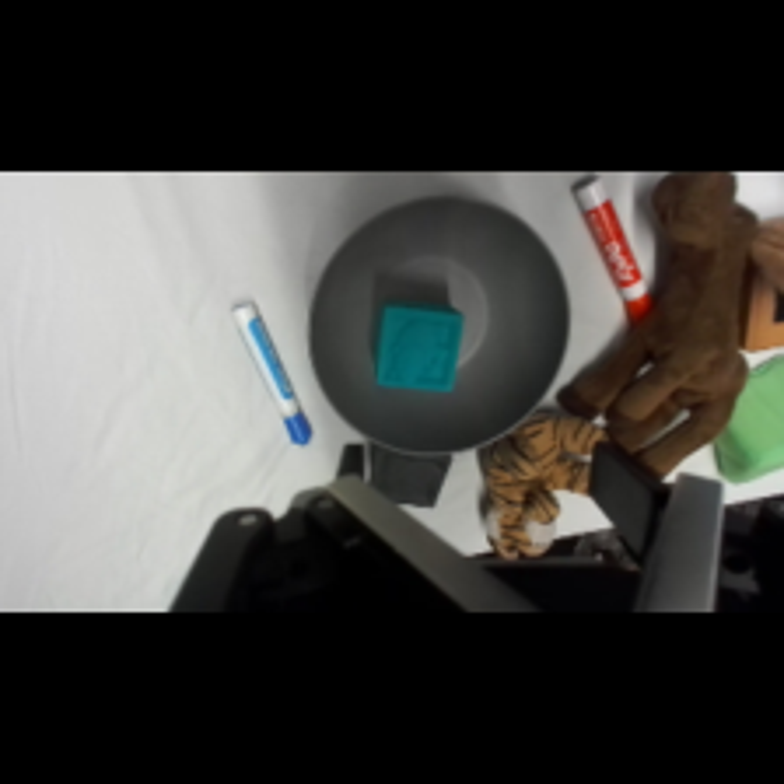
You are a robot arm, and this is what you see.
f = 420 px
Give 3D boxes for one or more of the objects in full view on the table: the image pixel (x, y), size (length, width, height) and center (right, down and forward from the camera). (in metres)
brown plush toy: [673, 386]; [0.207, 0.112, 0.062]; [0.213, -0.039, 0.318] m

